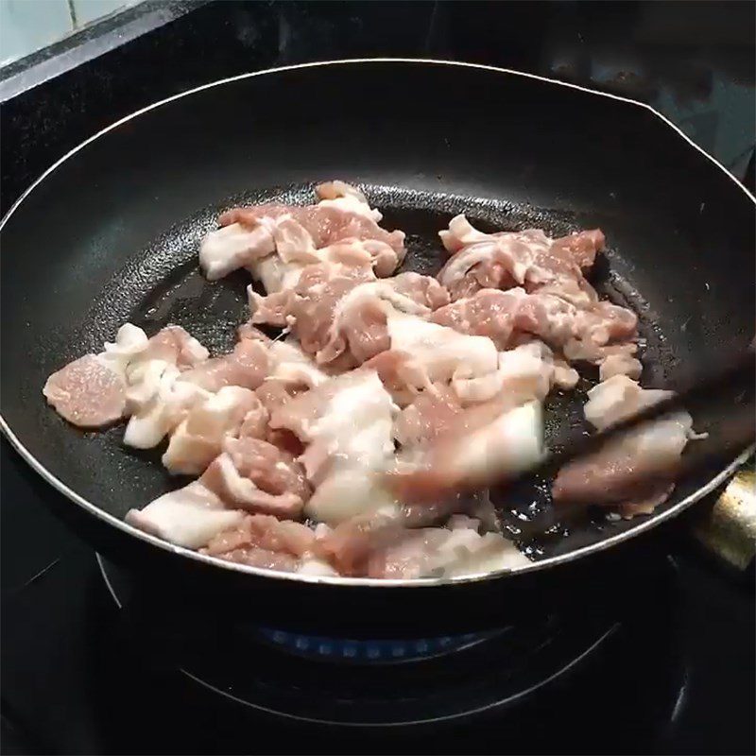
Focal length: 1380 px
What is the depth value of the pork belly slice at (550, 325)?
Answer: About 21.8 in from the camera.
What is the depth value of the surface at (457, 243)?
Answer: About 23.3 in from the camera.
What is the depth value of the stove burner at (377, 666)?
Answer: About 18.3 in from the camera.
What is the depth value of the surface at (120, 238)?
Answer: About 23.6 in from the camera.
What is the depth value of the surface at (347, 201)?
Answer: About 23.9 in from the camera.
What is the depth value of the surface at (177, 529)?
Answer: About 18.6 in from the camera.
